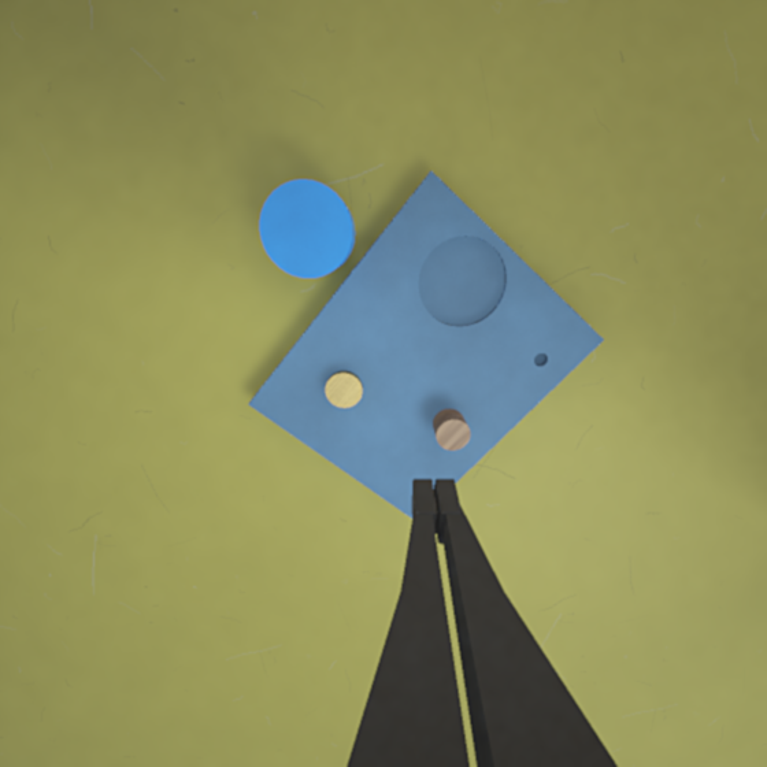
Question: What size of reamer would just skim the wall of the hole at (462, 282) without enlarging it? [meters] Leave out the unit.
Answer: 0.053

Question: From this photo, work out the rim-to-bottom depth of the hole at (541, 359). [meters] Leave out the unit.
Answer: 0.005

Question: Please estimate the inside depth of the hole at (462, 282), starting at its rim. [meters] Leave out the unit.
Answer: 0.003

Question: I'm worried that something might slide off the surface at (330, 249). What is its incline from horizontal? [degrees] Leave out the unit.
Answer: 0

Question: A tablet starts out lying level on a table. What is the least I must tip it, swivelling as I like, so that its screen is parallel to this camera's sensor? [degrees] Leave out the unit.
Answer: 20

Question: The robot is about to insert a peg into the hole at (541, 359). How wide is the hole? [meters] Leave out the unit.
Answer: 0.009

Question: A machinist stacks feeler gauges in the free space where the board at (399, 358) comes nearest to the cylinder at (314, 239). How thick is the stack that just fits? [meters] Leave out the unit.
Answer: 0.007

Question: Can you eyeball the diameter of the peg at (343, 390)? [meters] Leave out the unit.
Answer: 0.024

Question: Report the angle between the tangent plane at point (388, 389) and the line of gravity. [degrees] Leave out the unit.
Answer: 90

